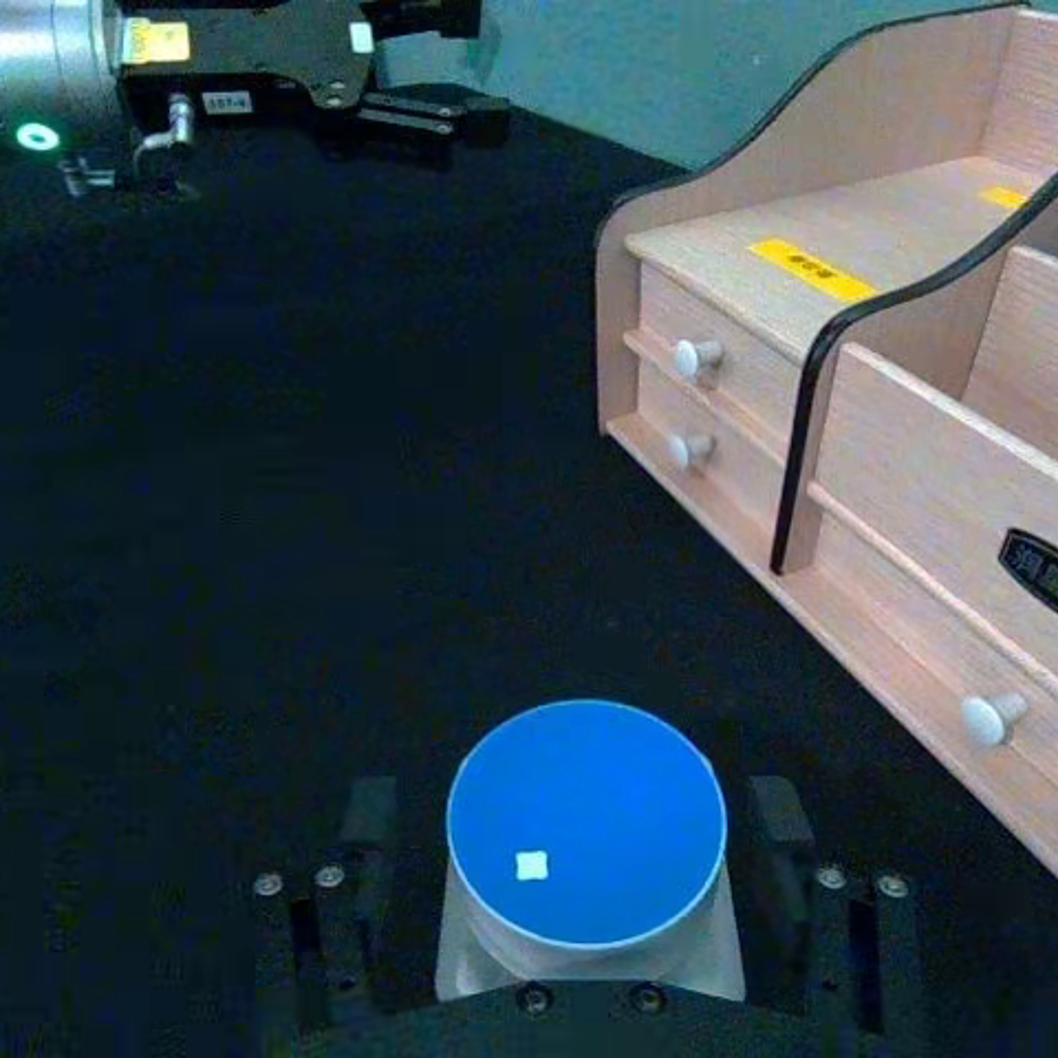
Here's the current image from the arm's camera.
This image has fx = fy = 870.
To grasp the blue lid @ [585, 825], the gripper must open about 53 mm.
